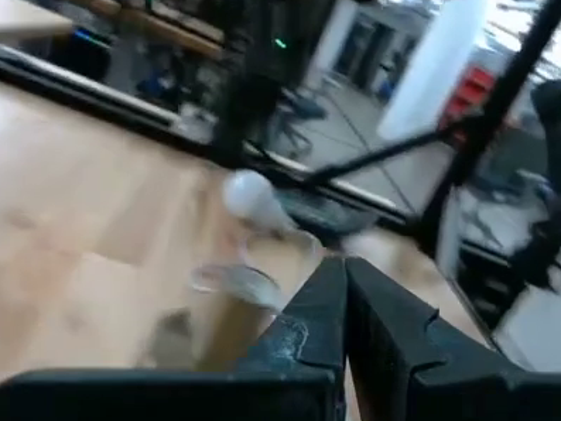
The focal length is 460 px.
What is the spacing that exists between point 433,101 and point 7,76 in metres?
4.75

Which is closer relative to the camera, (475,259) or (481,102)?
(481,102)

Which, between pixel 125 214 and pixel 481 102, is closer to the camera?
pixel 125 214

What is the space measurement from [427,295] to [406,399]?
0.58 m

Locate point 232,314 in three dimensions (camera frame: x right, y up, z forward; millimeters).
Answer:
(-30, -67, 297)

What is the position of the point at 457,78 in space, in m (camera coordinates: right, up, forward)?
(1.880, 1.403, 4.714)

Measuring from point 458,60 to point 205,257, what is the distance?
16.057 ft

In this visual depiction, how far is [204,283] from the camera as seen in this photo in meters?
0.42

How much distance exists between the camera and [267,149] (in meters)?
0.77

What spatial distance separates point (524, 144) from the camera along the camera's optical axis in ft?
12.03

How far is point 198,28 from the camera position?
230.3 cm

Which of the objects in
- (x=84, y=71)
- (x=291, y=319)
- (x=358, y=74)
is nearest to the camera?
(x=291, y=319)

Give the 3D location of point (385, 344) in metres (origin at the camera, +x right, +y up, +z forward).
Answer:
(0.016, -0.020, 0.069)

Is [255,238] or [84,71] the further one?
[84,71]

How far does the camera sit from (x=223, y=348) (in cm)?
31.0

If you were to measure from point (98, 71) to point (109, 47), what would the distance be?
0.14 meters

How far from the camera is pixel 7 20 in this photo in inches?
36.21

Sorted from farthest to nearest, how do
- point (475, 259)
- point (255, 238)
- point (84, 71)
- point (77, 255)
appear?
point (84, 71) > point (475, 259) > point (255, 238) > point (77, 255)

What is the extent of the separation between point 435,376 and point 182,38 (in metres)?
2.27

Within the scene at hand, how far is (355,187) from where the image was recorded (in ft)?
2.64

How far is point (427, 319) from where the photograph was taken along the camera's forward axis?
7.1 cm

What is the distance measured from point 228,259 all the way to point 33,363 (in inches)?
8.76

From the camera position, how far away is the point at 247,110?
69.1cm
